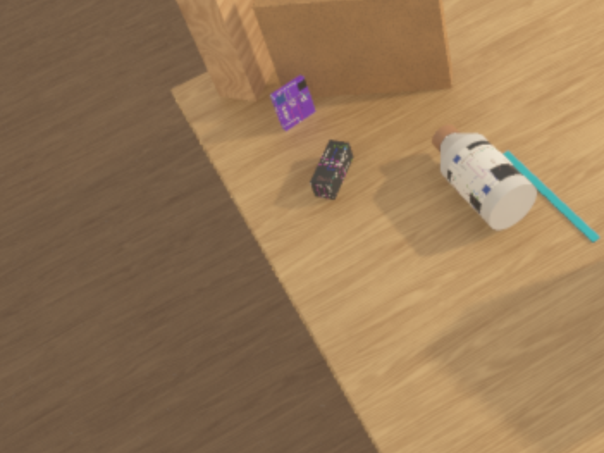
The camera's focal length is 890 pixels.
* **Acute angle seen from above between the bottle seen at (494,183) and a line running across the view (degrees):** 61 degrees
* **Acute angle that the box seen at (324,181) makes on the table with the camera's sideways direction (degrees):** 68 degrees
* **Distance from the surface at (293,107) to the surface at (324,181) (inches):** 4.8 in
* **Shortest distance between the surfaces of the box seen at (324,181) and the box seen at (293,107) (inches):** 2.7 in
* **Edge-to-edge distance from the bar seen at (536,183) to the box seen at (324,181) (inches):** 6.6 in
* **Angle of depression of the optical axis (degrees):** 52 degrees
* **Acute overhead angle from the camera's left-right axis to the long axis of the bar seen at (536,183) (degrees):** 60 degrees
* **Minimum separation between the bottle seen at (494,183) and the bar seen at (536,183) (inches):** 0.9 in
